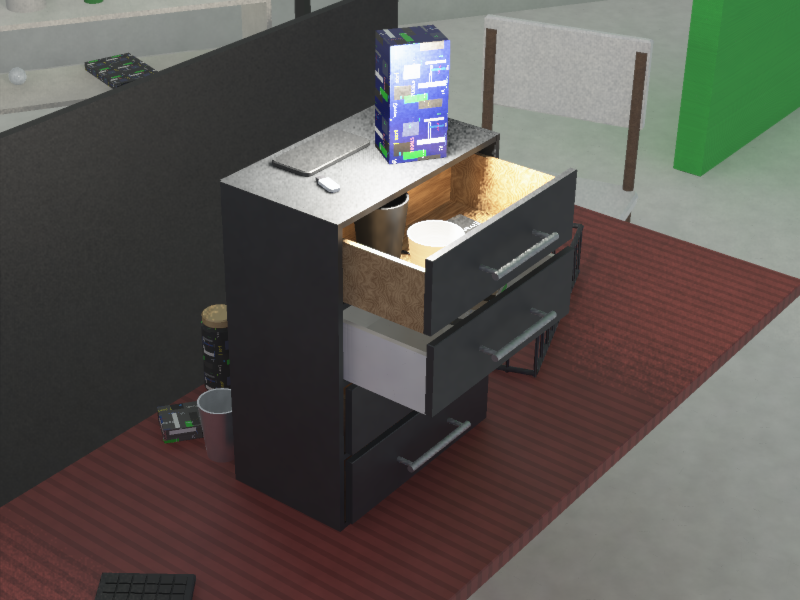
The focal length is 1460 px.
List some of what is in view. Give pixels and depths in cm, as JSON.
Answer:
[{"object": "jar", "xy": [215, 347], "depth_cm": 238.2}, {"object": "box", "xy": [180, 422], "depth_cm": 231.9}]

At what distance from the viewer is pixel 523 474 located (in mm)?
2258

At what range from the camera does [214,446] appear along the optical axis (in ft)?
7.40

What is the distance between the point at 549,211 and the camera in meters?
2.03

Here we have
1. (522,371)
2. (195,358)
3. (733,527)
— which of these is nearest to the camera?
(522,371)

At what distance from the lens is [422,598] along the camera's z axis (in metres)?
2.01

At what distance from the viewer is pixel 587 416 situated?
239.7 centimetres

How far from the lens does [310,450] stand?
2097mm

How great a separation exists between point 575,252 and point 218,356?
2.420 ft

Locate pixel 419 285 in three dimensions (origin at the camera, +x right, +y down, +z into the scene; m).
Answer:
(0.025, -0.018, 1.855)

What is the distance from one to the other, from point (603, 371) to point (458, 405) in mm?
354

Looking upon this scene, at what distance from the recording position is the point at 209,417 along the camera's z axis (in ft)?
7.29

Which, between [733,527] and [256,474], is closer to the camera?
[256,474]

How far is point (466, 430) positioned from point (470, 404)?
4.6cm

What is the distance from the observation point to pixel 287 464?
214.3 centimetres

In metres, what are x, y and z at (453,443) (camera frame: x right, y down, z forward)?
(0.084, 0.227, 2.306)

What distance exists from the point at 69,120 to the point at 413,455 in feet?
2.83

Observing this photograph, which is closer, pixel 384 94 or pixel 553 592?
pixel 384 94
